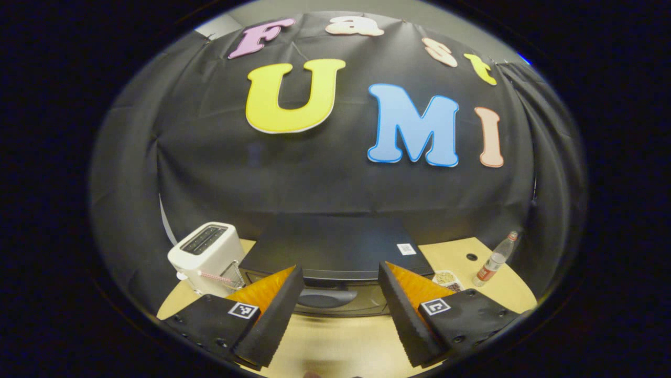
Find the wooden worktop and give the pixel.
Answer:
(335, 341)

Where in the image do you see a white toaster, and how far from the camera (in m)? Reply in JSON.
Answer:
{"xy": [204, 254], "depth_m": 0.255}

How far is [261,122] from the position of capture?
43.8 centimetres

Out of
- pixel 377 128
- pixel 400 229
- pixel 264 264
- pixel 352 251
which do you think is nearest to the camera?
pixel 264 264

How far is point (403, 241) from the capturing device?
0.32 meters

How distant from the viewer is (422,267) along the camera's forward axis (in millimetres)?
235

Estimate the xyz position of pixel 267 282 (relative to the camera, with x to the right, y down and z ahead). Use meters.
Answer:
(-0.054, 0.079, 0.106)

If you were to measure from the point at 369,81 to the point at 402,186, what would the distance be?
1.347ft

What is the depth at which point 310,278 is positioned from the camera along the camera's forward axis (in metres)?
0.22

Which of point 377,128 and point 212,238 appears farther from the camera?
point 377,128

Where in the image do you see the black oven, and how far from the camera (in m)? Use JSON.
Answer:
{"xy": [330, 247], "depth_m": 0.303}

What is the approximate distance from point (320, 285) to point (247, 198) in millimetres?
437

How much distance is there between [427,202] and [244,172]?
2.110 ft

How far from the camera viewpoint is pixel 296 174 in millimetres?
497

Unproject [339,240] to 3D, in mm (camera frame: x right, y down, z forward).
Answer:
(5, 109, 327)

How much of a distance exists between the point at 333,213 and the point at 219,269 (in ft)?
1.30

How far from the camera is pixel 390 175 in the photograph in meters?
0.51

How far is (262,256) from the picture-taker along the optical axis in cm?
25.7

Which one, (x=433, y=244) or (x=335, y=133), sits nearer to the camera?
(x=335, y=133)

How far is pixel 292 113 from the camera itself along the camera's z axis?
438mm
